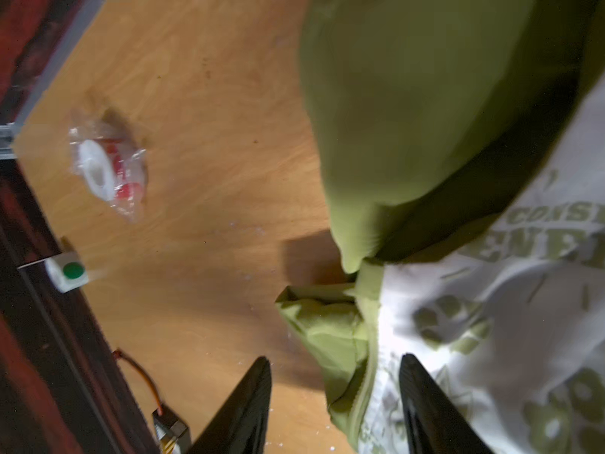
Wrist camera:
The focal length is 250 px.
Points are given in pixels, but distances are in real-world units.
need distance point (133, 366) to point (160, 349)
118 millimeters

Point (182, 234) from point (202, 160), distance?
86 millimeters

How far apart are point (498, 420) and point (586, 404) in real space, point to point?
25 millimeters

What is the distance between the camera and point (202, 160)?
226 millimeters

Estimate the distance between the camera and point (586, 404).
66 millimeters

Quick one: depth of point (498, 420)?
74 millimeters

